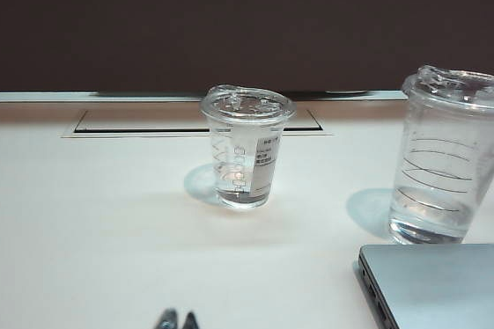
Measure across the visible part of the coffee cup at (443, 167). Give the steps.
Real size ~ 14.8 cm
Endpoints: (436, 242), (454, 70)
Apparent size = sqrt((454 - 436)**2 + (242 - 70)**2) = 173 px
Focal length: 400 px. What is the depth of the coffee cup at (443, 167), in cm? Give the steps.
Depth = focal length * real size / apparent size = 400 * 14.8 / 173 = 34.2 cm
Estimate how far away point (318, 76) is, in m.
0.695
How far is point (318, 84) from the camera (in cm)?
70.2
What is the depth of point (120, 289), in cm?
32.0
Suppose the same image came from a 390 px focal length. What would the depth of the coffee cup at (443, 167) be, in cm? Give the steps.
Depth = focal length * real size / apparent size = 390 * 14.8 / 173 = 33.4 cm
